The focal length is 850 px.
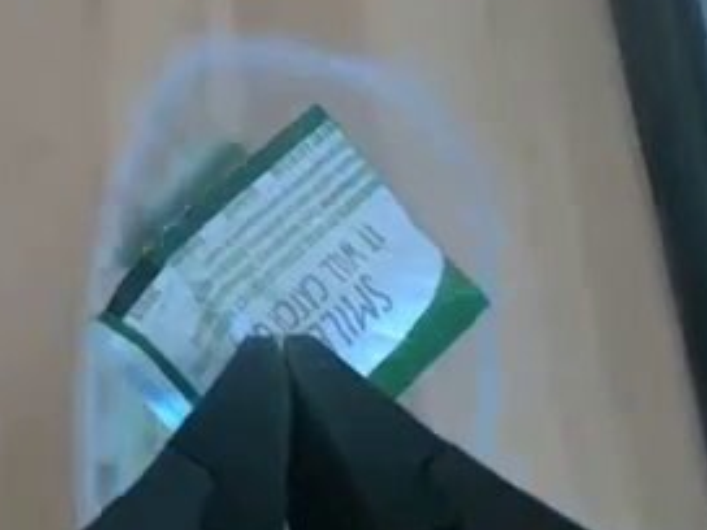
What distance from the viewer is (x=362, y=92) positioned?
279 mm

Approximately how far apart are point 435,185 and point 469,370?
0.06 m

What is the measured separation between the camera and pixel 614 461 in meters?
0.28

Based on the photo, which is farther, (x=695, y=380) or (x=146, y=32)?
(x=695, y=380)

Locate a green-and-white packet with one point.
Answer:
[302, 284]

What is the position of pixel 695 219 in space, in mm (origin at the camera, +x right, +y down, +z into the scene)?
(113, -16, 314)

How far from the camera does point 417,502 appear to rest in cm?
6.7

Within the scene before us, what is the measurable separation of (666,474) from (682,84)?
5.26 inches

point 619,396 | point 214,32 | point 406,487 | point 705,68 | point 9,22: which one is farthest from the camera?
point 705,68

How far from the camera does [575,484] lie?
0.910 feet

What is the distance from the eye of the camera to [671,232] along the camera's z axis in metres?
0.32

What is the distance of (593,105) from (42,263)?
0.659 feet

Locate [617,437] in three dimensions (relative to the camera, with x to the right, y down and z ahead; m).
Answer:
(0.081, 0.054, 0.288)

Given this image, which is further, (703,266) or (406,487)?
(703,266)

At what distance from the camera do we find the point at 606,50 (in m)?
0.33

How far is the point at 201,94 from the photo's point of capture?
0.26 meters

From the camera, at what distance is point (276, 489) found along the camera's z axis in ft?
0.22
